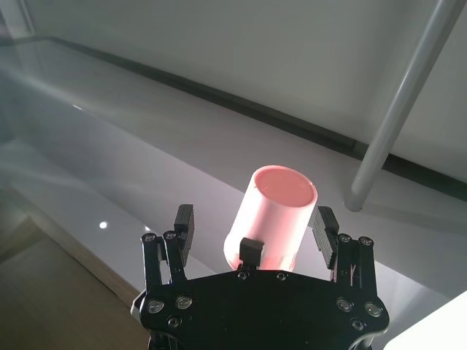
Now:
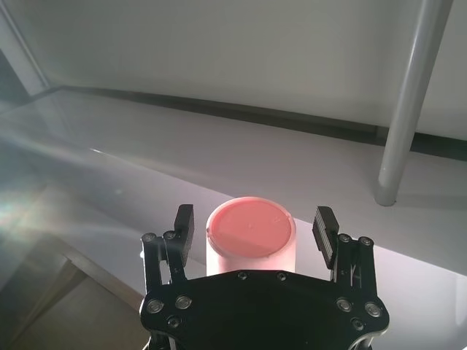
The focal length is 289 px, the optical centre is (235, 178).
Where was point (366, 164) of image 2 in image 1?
[341, 172]
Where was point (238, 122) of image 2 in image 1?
[230, 112]
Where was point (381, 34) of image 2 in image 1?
[377, 60]
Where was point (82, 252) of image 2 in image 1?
[45, 211]
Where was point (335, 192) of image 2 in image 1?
hidden
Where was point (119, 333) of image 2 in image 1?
[73, 296]
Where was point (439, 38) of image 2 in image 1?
[427, 74]
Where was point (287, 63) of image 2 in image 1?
[289, 66]
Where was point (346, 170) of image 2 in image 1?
[323, 175]
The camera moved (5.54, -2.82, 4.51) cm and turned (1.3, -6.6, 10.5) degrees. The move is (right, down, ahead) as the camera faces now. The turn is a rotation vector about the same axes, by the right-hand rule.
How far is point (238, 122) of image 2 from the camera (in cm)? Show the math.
Same point in image 1: (230, 112)
Lens distortion: small
With the camera's turn undone = (230, 112) rotated by (-1.3, 6.6, -10.5) degrees = (252, 118)
Shift in x = 252 - 238 = 14 px
Pixels from centre = 252 - 235 = 17 px
Depth = (focal length · move right - pixels from centre · move ahead) / shift = (289 · 5.54 - 17 · 4.51) / 14 = (1601.06 - 76.67) / 14 = 1524.39 / 14 = 108.9 cm
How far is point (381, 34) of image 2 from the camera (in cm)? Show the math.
Same point in image 1: (377, 60)
Lens distortion: small
With the camera's turn undone = (377, 60) rotated by (-1.3, 6.6, -10.5) degrees = (394, 32)
Shift in x = 394 - 381 = 13 px
Pixels from centre = 394 - 235 = 159 px
Depth = (focal length · move right - pixels from centre · move ahead) / shift = (289 · 5.54 - 159 · 4.51) / 13 = (1601.06 - 717.09) / 13 = 883.97 / 13 = 68.0 cm
